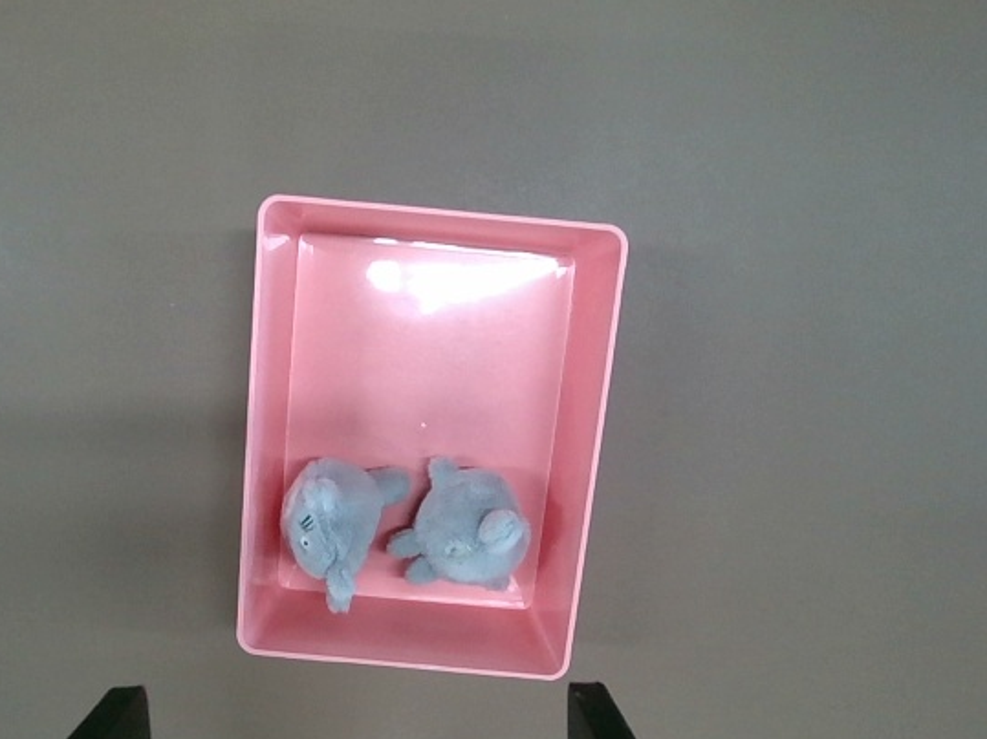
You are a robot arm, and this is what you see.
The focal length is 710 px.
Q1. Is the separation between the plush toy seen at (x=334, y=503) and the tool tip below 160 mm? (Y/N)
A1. N

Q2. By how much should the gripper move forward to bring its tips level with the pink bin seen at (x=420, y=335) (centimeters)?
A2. ~41.8 cm

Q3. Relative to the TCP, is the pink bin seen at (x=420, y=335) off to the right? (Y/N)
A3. Y

